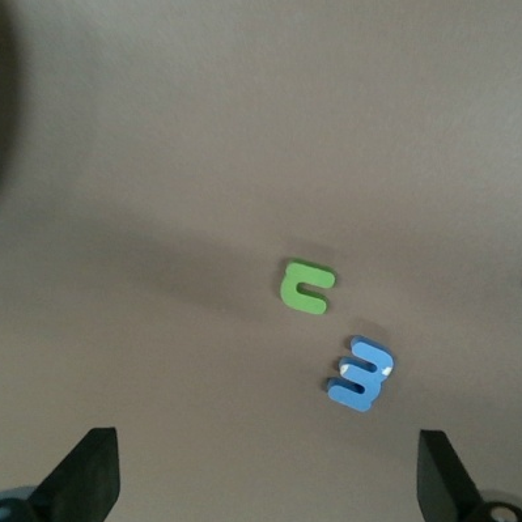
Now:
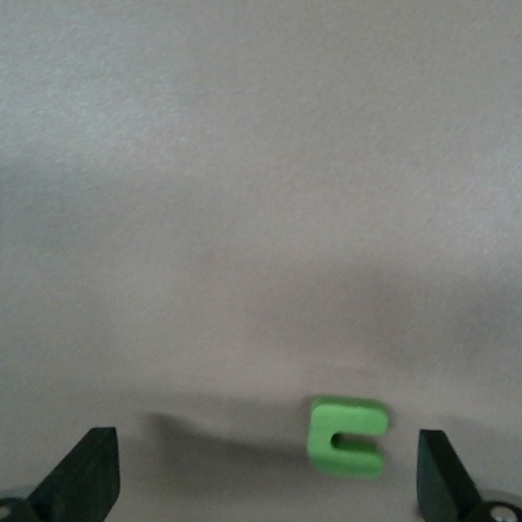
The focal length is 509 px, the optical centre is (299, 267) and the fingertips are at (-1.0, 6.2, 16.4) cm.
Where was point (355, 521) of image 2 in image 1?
[302, 341]
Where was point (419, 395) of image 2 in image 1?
[358, 270]
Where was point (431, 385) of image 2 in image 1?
[367, 264]
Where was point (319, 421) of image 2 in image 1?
[290, 273]
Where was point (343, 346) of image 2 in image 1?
[315, 228]
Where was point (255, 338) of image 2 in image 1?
[258, 211]
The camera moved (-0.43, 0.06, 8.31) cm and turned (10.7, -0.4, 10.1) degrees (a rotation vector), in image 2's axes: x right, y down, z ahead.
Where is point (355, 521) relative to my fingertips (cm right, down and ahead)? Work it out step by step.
In image 1: (302, 341)
Lens distortion: small
Without the rotation = (302, 341) rotated by (-10.7, 0.4, -10.1) degrees = (328, 439)
Disparity in y = 439 - 521 = -82 px
Pixels from centre = 439 - 267 = 172 px
Depth = (focal length × move down - pixels from centre × move ahead) / disparity = (509 × 0.06 - 172 × 8.31) / (-82) = (30.54 - 1429.32) / (-82) = -1398.78 / (-82) = 17.1 cm
Right of the camera = (x - centre x) × depth / focal length = (355 - 299) × 17.1 / 509 = 1.9 cm
Down from the camera = (y - centre y) × depth / focal length = (521 - 267) × 17.1 / 509 = 8.5 cm
Offset = (right, down, depth) - fingertips = (1.9, 8.5, 17.1) - (-1.0, 6.2, 16.4) = (2.9, 2.3, 0.7) cm
Is that point where the fingertips would close? no
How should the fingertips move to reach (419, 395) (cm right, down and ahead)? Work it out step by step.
In image 1: (358, 270)
Lens distortion: small
Without the rotation = (358, 270) rotated by (-10.7, 0.4, -10.1) degrees = (371, 355)
Disparity in x = 371 - 419 = -48 px
Pixels from centre = 371 - 299 = 72 px
Depth = (focal length × move right - pixels from centre × move ahead) / disparity = (509 × (-0.43) - 72 × 8.31) / (-48) = (-218.87 - 598.32) / (-48) = -817.19 / (-48) = 17.0 cm
Right of the camera = (x - centre x) × depth / focal length = (419 - 299) × 17.0 / 509 = 4.0 cm
Down from the camera = (y - centre y) × depth / focal length = (395 - 267) × 17.0 / 509 = 4.3 cm
Offset = (right, down, depth) - fingertips = (4.0, 4.3, 17.0) - (-1.0, 6.2, 16.4) = (5.0, -1.9, 0.6) cm
Is that point where the fingertips would close? no
